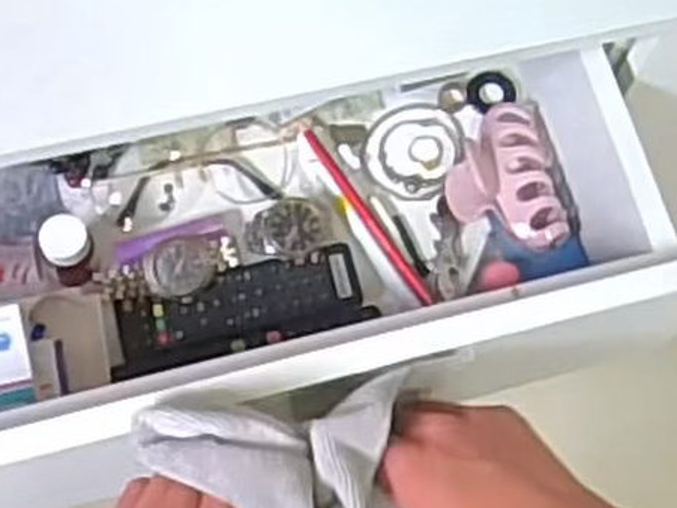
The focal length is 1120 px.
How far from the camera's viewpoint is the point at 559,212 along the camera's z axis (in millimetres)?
730

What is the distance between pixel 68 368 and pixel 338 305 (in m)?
0.169

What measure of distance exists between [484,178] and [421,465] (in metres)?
0.268

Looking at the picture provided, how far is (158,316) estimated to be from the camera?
0.712 meters

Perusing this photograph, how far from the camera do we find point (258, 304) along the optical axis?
0.712 metres

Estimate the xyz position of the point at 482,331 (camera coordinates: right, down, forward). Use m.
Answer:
(0.075, 0.040, 0.575)

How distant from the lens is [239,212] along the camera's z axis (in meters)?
0.746

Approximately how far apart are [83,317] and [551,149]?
329mm

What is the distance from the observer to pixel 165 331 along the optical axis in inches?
27.80

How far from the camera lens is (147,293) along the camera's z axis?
2.350ft

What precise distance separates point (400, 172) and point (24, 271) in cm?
25.5

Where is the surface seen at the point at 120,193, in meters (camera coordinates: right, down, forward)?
(-0.146, -0.041, 0.759)

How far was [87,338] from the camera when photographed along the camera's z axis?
67.6 centimetres

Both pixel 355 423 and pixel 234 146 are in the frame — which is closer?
pixel 355 423

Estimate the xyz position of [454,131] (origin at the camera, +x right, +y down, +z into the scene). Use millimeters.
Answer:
(81, -85, 775)

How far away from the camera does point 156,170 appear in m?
0.753

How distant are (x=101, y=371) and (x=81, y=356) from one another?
1.6 centimetres

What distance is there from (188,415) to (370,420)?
83mm

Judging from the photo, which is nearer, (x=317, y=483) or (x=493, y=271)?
(x=317, y=483)

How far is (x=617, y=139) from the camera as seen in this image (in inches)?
25.75
